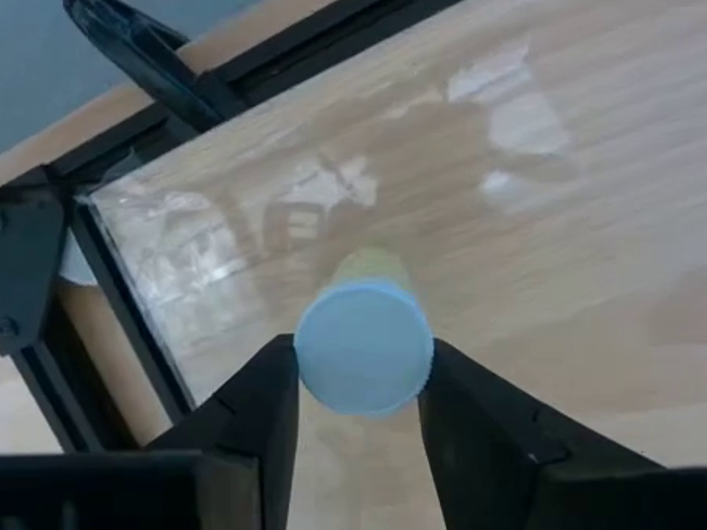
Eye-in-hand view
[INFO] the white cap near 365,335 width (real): 1.0 in.
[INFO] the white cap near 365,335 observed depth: 3.7 in.
